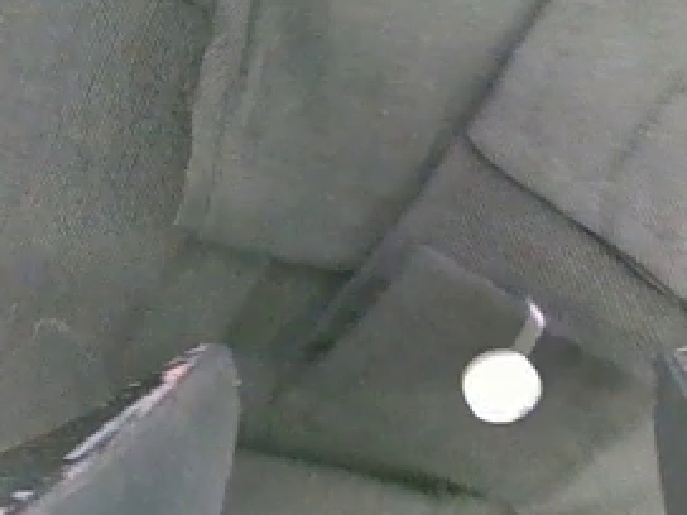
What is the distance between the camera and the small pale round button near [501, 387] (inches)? around 7 inches
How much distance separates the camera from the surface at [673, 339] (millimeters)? around 178 millimeters
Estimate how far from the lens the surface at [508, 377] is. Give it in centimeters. around 17 centimeters
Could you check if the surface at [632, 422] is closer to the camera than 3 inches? no
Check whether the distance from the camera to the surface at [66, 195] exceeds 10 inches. no
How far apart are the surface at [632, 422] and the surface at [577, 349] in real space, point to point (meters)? around 0.02 meters
